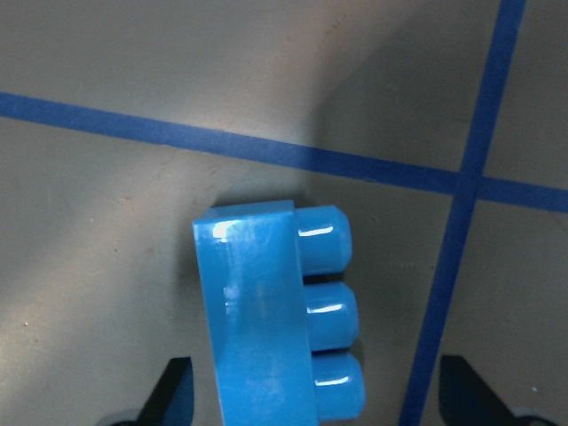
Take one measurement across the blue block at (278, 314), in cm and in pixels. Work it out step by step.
True size ≈ 5.7 cm
Edges: (208, 322), (355, 307)
Size in pixels = √((355 − 208)² + (322 − 307)²) = 148 px
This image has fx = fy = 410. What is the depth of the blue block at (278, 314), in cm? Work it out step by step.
Distance from the camera = focal length × true size ÷ size in pixels = 410 × 5.7 ÷ 148 = 15.8 cm
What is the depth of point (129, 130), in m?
0.171
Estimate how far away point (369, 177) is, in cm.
17.4
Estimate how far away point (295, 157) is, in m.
0.173
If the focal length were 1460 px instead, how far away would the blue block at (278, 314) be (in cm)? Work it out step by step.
Distance from the camera = focal length × true size ÷ size in pixels = 1460 × 5.7 ÷ 148 = 56.2 cm
